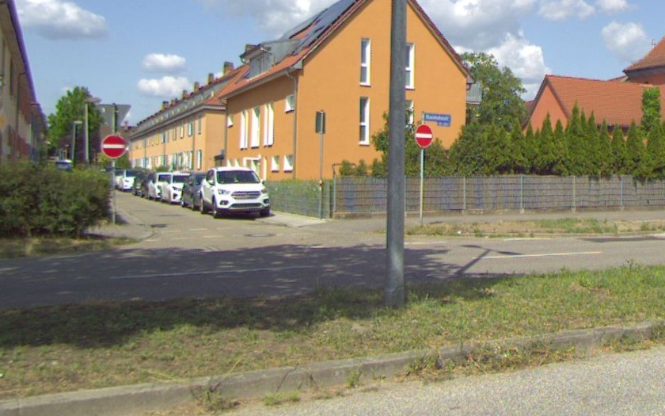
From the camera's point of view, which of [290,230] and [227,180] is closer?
[290,230]

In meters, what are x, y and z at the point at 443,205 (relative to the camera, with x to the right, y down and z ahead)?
(3.61, -0.06, 25.05)

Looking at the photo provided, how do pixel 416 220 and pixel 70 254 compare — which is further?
pixel 416 220

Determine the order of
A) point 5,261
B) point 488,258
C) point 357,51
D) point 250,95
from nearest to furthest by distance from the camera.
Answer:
point 488,258, point 5,261, point 357,51, point 250,95

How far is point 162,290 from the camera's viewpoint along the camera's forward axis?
9.75 m

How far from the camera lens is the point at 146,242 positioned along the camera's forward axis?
1708 centimetres

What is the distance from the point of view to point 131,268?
12.4 m

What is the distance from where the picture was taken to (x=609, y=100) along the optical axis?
34.1m

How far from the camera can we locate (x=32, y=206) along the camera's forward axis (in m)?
17.2

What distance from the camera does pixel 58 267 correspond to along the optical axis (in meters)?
12.7

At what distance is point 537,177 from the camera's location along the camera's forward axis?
1030 inches

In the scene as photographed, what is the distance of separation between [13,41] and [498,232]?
2420 cm

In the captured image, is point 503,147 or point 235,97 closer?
point 503,147

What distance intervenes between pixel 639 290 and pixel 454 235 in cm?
978

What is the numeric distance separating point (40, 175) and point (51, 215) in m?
0.86

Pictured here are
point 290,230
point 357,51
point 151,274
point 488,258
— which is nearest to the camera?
point 151,274

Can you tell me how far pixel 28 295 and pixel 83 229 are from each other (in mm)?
8800

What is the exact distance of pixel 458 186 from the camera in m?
25.2

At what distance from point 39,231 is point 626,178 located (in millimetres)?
19561

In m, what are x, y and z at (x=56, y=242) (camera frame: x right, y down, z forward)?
(-5.30, 0.63, 16.72)

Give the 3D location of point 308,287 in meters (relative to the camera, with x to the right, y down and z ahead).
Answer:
(-0.24, 0.86, 9.11)

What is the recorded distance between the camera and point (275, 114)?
1630 inches

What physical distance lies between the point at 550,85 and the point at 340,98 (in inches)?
414
